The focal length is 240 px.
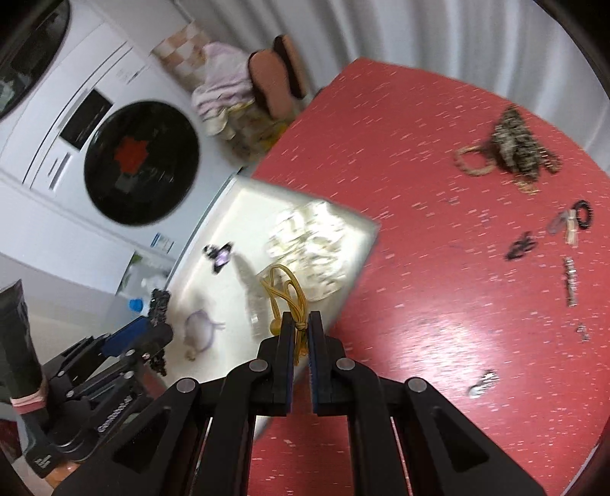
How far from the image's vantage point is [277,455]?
20.1 cm

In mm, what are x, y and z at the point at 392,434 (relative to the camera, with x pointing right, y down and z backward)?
(23, 43, -43)

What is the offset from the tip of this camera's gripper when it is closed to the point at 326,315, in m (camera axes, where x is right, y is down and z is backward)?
(0.027, 0.018, -0.101)

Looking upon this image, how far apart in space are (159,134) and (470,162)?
0.93 m

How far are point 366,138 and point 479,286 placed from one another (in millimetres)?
240

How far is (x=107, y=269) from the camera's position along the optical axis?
74.8 cm

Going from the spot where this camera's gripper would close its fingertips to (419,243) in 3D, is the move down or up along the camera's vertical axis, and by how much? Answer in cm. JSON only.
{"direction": "up", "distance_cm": 5.5}

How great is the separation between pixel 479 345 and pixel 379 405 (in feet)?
0.66

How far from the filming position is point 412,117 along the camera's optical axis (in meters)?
0.28

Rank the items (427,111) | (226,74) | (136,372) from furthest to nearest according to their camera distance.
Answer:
1. (226,74)
2. (427,111)
3. (136,372)

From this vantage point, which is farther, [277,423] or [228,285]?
[228,285]

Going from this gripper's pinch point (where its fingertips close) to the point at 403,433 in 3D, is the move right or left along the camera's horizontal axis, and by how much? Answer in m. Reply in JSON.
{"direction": "right", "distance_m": 0.031}

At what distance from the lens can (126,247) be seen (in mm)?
793

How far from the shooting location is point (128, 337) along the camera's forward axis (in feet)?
0.56

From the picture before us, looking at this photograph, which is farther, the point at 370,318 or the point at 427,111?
the point at 427,111

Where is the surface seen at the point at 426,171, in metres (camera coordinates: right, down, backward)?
(0.159, -0.111, -0.245)

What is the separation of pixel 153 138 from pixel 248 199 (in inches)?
26.99

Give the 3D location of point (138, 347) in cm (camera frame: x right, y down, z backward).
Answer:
(-12.8, 6.9, -14.7)

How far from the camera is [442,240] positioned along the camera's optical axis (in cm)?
21.6

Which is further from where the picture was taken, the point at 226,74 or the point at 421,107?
the point at 226,74

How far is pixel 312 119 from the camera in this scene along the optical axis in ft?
1.09

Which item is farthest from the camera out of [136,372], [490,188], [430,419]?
[490,188]

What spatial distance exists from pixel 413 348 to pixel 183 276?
29.9cm

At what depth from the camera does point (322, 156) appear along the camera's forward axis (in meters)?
0.30

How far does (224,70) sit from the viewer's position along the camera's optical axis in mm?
521

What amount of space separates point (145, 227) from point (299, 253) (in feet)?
2.89

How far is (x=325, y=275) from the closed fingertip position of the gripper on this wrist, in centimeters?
9.8
